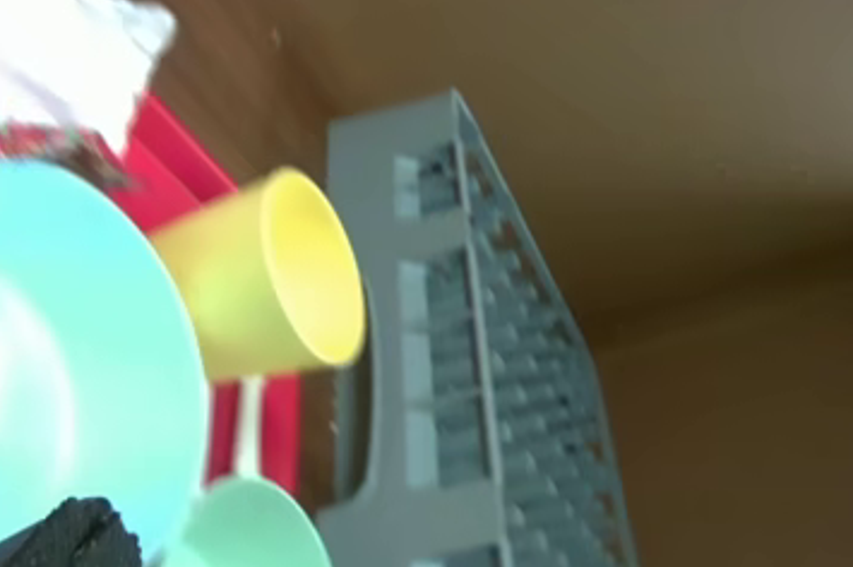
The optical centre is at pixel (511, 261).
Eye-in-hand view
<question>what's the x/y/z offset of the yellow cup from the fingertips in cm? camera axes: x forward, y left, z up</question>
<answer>(16.9, 8.4, 3.5)</answer>
